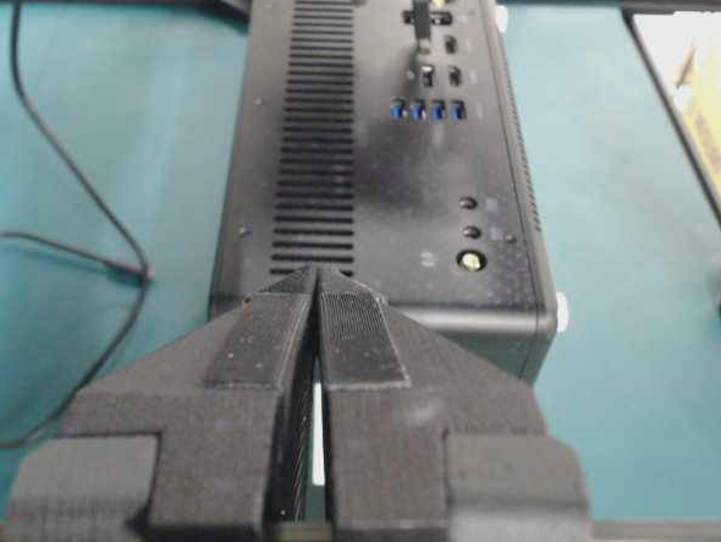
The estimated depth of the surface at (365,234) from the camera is 0.29 meters.
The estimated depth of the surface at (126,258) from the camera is 0.51 meters.
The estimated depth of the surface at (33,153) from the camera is 0.57 meters.
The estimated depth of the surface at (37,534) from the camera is 0.07 meters.
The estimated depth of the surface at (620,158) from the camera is 0.61 meters.
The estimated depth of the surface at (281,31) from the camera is 0.36 meters.
